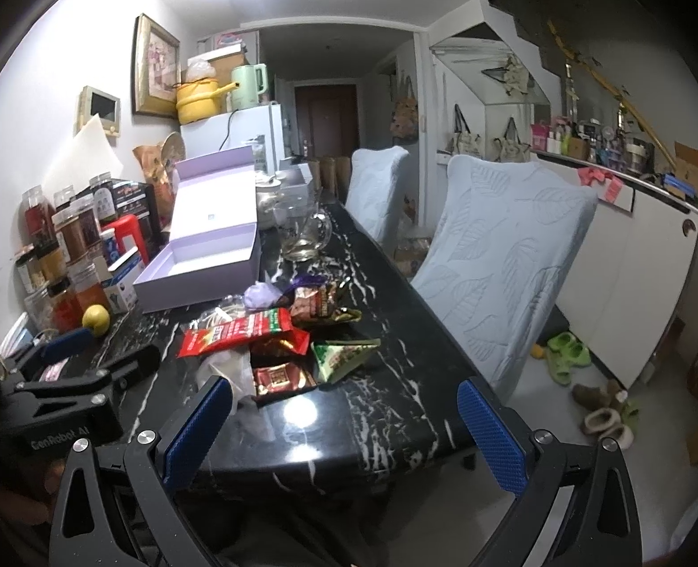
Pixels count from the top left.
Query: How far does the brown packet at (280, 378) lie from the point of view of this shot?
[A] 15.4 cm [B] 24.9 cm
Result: B
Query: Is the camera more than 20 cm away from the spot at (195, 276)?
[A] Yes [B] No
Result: A
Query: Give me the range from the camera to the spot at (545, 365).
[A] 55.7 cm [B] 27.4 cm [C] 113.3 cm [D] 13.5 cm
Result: C
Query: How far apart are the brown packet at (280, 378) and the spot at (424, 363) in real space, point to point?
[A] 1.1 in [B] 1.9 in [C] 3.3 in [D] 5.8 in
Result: D
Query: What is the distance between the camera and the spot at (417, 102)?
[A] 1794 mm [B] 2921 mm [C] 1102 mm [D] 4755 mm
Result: A
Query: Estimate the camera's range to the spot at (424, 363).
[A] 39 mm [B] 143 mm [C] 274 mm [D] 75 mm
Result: C
